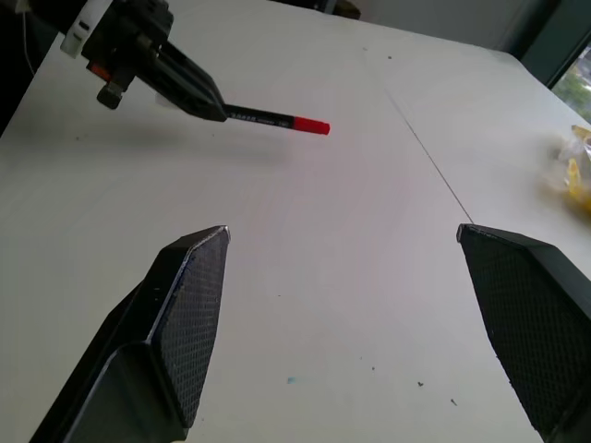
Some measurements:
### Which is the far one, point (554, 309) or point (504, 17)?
Point (504, 17) lies farther out.

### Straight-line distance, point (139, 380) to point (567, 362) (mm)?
They're about 74 mm apart.

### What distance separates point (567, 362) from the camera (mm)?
About 63 mm.

